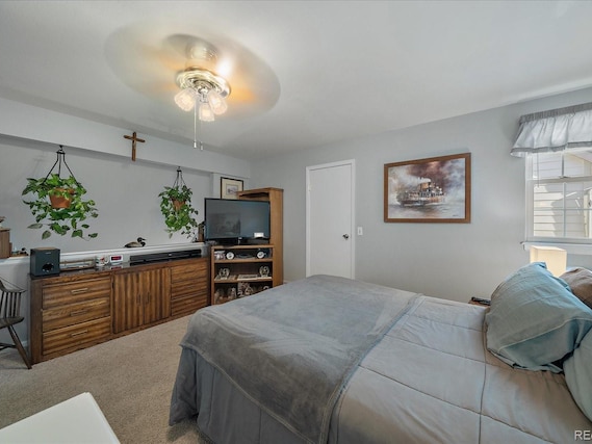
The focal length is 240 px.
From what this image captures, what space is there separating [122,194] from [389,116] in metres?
3.43

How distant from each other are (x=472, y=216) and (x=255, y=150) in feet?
9.88

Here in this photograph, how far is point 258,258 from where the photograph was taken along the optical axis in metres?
3.59

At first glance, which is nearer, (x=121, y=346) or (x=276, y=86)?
(x=276, y=86)

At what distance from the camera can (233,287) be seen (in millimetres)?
3791

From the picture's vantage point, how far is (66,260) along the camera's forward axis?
8.81 ft

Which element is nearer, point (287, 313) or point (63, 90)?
point (287, 313)

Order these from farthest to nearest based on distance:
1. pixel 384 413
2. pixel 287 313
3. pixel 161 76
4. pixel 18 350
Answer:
pixel 18 350 → pixel 161 76 → pixel 287 313 → pixel 384 413

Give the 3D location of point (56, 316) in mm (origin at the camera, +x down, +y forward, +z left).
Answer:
(856, 2282, 2146)

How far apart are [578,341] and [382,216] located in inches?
85.1

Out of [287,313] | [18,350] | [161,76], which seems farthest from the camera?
[18,350]

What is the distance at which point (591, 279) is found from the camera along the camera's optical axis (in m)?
1.04

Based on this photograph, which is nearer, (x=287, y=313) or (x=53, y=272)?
(x=287, y=313)

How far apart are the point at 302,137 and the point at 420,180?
1583mm

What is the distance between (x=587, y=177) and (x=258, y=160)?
403cm

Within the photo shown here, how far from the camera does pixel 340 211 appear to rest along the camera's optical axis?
3.31 metres

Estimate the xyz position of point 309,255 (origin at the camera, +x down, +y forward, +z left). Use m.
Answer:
(0.51, 3.65, -0.23)

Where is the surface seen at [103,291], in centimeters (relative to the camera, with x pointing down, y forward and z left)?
(71, 253, 193)

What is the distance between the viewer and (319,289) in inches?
77.8

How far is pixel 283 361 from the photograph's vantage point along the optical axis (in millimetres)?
1043

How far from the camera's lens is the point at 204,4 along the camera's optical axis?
124 cm

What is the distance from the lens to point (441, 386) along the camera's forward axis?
829 millimetres

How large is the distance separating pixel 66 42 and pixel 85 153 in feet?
5.79
